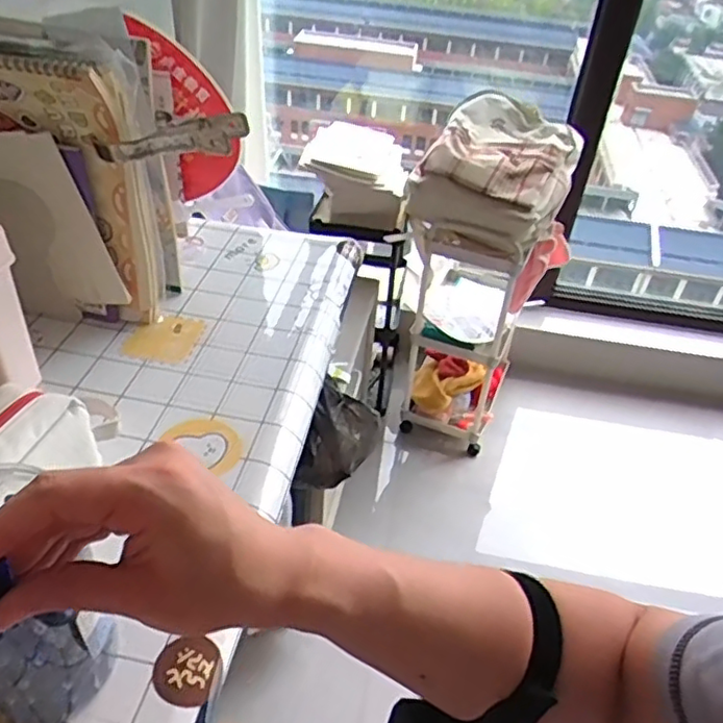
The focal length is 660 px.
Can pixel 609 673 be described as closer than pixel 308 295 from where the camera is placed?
Yes

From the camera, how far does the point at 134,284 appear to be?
0.735 metres

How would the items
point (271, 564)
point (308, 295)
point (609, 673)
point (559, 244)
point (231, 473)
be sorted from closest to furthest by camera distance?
point (271, 564) < point (609, 673) < point (231, 473) < point (308, 295) < point (559, 244)

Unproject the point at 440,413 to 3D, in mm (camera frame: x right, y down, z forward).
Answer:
(203, 133, 1703)

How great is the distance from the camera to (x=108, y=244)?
70.4cm

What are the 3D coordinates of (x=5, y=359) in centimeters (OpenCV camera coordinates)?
(-32.6, -0.1, 60.7)

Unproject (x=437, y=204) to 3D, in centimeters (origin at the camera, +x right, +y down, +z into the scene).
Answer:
(15.6, -32.4, 136.5)

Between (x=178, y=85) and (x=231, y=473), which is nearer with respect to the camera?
(x=231, y=473)

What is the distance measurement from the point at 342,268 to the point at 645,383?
54.82 inches

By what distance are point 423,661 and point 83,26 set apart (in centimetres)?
61.6

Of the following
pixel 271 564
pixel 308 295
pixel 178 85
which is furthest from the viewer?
pixel 308 295

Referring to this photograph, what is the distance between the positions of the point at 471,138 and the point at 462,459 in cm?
79.6

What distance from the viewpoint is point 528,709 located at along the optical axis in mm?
373

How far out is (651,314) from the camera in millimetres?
2014

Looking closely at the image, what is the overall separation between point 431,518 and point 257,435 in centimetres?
120.8

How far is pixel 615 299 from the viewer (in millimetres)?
2052

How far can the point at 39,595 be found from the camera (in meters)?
0.288

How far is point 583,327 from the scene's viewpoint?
1.998m

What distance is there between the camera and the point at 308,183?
1882 millimetres

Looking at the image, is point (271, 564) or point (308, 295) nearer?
point (271, 564)

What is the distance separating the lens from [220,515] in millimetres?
303

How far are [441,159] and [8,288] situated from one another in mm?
935

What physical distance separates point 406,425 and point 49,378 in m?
1.158
